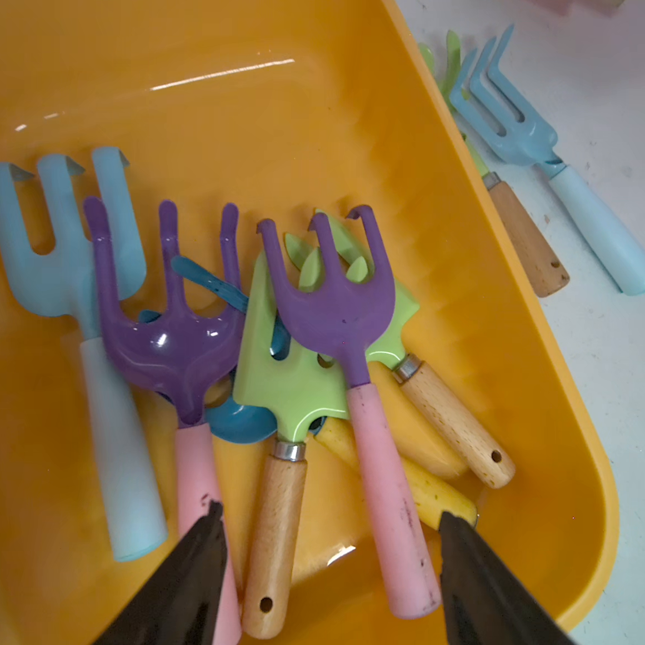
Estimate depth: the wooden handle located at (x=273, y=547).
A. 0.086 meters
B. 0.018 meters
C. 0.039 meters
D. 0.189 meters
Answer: D
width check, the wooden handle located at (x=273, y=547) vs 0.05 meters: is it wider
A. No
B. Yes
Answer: A
